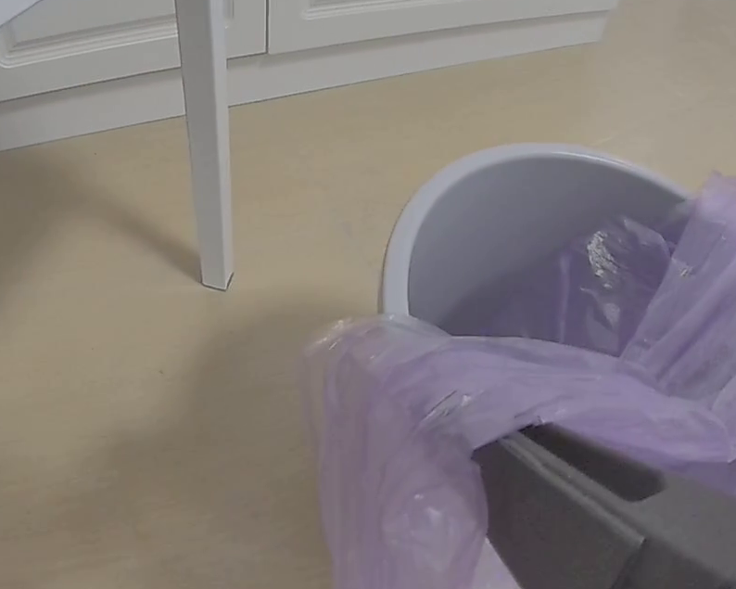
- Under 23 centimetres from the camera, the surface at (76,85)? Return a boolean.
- False
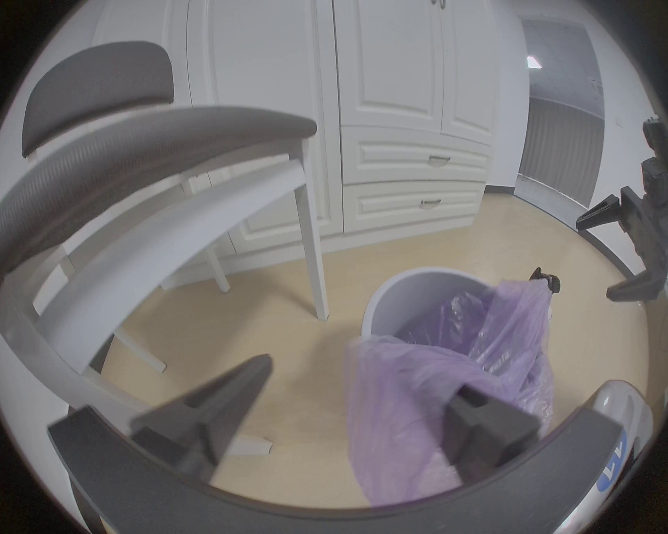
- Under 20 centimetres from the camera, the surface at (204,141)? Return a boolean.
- True
